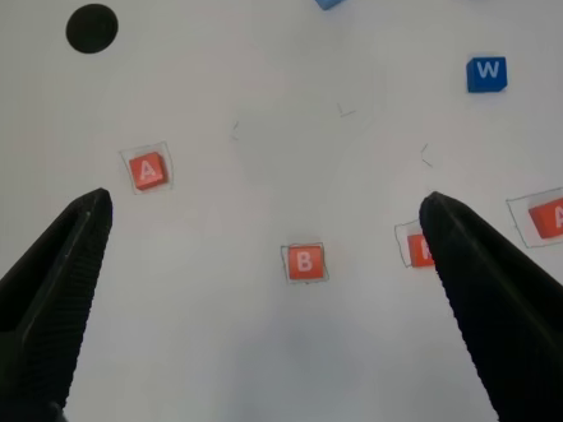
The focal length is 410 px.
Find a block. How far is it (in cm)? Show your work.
Location: (554, 216)
Edge pixels: (550, 201), (561, 234)
Size in pixels = √((561 - 550)² + (234 - 201)²) = 35 px
Actual size ≈ 3.0 cm
Distance from the camera = focal length × actual size / size in pixels = 410 × 3.0 / 35 = 35.1 cm
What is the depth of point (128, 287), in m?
0.406
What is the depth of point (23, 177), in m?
0.432
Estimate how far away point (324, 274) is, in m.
0.391
